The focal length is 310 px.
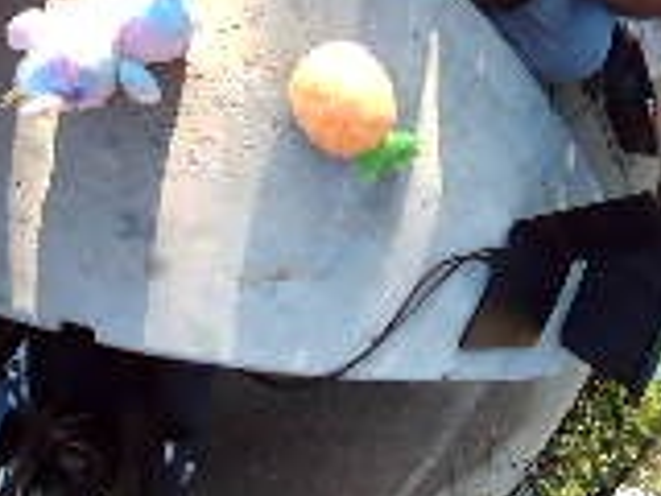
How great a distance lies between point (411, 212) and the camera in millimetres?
399

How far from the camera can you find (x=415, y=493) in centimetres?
182.4

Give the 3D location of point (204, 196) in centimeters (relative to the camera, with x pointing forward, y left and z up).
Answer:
(28.1, 12.0, 4.9)

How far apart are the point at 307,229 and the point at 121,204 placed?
191 millimetres

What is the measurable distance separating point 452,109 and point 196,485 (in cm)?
147.2

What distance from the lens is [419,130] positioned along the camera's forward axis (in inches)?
14.59

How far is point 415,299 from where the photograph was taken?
451mm

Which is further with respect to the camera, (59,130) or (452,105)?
(452,105)

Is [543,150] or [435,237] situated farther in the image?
[543,150]

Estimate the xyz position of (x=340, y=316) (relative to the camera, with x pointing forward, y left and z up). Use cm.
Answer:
(39.9, -1.4, -8.8)

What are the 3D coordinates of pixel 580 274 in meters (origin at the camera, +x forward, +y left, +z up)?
(0.762, -0.726, -0.080)

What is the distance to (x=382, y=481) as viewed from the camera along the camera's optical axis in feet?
5.07

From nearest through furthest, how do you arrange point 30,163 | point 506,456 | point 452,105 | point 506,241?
point 30,163 → point 452,105 → point 506,241 → point 506,456

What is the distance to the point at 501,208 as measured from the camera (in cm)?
48.7

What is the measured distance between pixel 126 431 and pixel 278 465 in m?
1.12

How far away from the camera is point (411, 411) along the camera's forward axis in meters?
1.43

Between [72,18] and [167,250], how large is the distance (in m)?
0.22

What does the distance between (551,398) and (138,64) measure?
3.78 m

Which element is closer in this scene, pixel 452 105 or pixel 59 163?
pixel 59 163

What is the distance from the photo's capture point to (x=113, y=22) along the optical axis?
0.15 meters

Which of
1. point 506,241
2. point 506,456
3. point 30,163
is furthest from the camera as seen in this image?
point 506,456

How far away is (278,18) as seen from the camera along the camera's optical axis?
261 millimetres

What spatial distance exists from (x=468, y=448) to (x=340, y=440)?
1.33 metres
